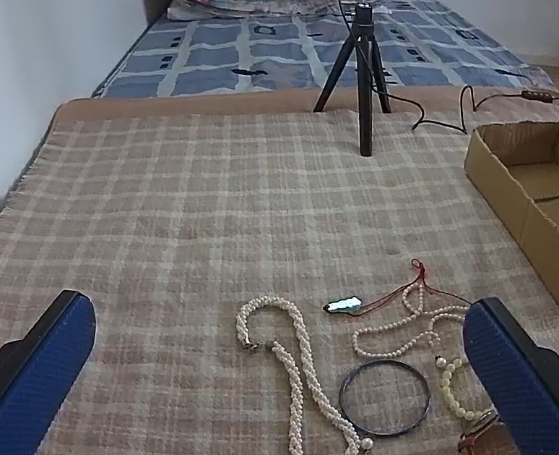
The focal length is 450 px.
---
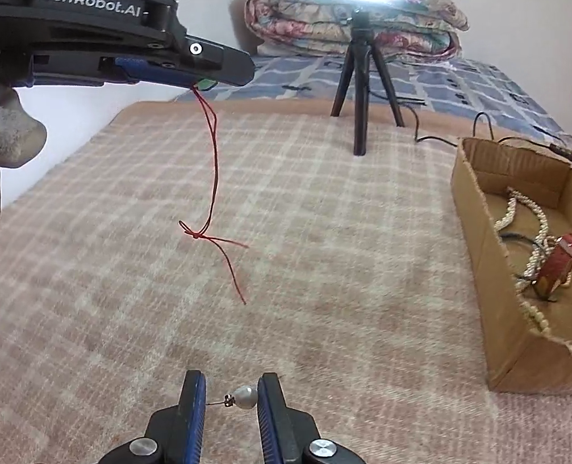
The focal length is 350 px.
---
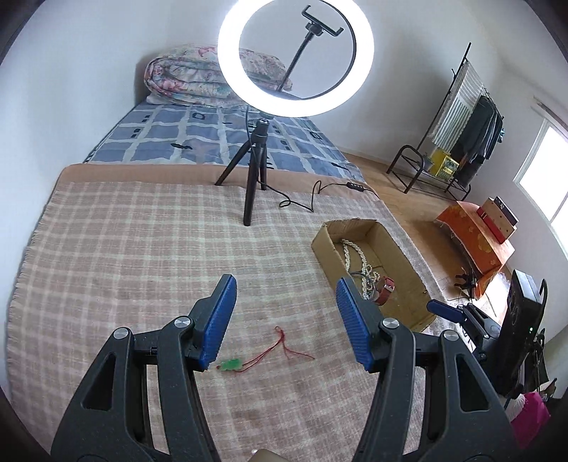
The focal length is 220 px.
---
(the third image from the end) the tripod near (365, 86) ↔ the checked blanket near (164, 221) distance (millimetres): 322
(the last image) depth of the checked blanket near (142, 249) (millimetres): 312
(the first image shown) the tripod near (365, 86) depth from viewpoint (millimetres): 580
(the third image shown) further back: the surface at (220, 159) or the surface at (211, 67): surface at (211, 67)
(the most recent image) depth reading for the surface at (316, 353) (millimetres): 285
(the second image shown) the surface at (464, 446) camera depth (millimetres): 162
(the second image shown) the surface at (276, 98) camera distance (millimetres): 697
